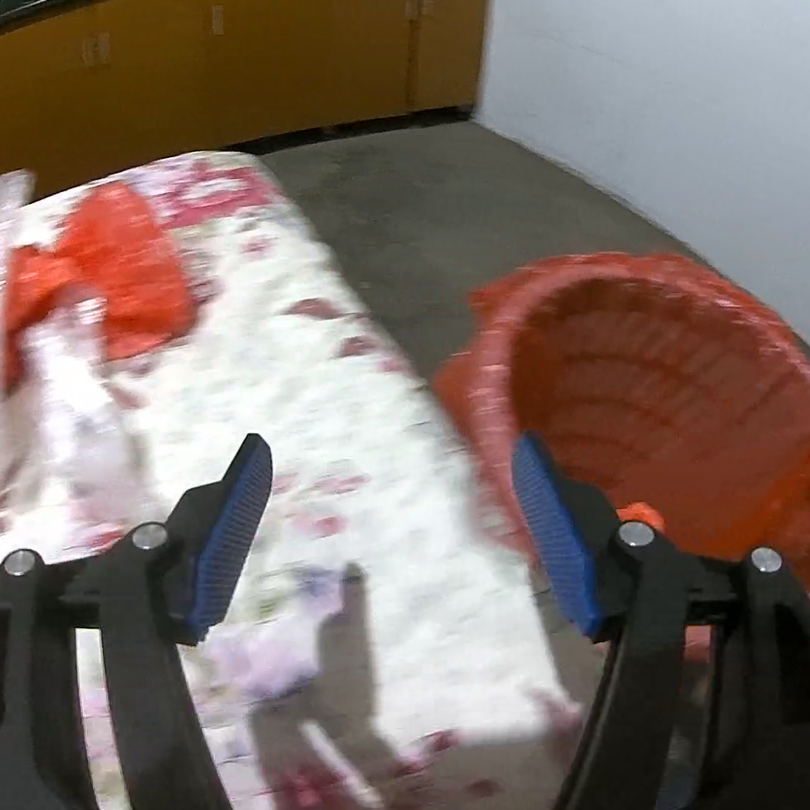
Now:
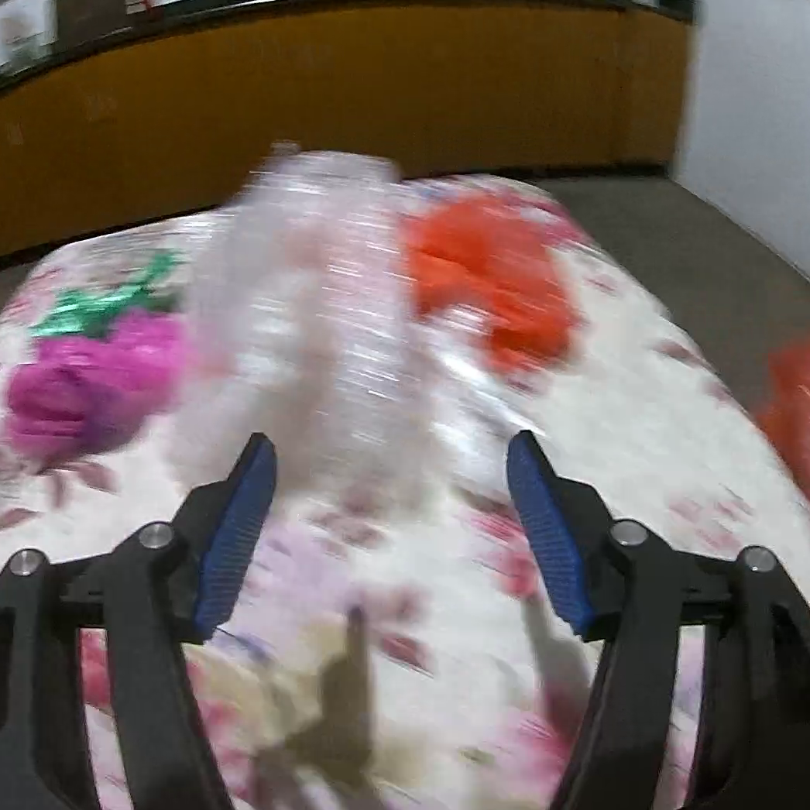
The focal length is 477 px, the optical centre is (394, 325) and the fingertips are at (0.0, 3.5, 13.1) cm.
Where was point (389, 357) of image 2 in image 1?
out of view
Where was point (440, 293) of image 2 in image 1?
[54, 296]
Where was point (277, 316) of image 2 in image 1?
out of view
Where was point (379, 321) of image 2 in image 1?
out of view
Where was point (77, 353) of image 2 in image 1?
out of view
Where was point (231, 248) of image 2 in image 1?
out of view
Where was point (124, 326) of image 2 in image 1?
out of view
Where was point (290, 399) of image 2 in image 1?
out of view
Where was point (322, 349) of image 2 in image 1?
out of view
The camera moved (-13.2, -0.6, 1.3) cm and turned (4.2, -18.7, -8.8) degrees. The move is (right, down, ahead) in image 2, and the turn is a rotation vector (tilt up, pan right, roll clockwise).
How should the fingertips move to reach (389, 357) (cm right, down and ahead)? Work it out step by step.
Same point in image 1: out of view, so can't triangulate
Depth by eye ≈ 19.8 cm
Right of the camera = (x − centre x) × depth / focal length = (389 − 394) × 19.8 / 477 = -0.2 cm
Down from the camera = (y − centre y) × depth / focal length = (357 − 325) × 19.8 / 477 = 1.3 cm
Offset = (right, down, depth) − fingertips = (-0.2, 1.3, 19.8) − (0.0, 3.5, 13.1) = (-0.2, -2.2, 6.7) cm
Would closing now pinch that exact spot? no
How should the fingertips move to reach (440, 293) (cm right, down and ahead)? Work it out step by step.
Same point in image 1: (54, 296)
Lens distortion: too large to triangulate
Depth by eye ≈ 25.4 cm
Right of the camera = (x − centre x) × depth / focal length = (440 − 394) × 25.4 / 477 = 2.4 cm
Down from the camera = (y − centre y) × depth / focal length = (293 − 325) × 25.4 / 477 = -1.7 cm
Offset = (right, down, depth) − fingertips = (2.4, -1.7, 25.4) − (0.0, 3.5, 13.1) = (2.4, -5.2, 12.3) cm
Would closing now pinch that exact spot? no
